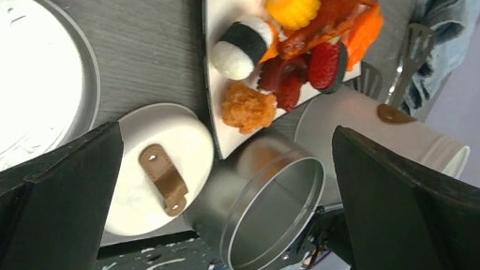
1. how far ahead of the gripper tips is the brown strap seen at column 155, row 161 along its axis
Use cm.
4.2
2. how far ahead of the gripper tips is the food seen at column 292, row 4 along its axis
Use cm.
14.4
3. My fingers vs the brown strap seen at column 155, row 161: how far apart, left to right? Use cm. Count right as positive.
-5.2
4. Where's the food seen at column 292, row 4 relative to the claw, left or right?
right
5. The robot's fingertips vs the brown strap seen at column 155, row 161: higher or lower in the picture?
higher
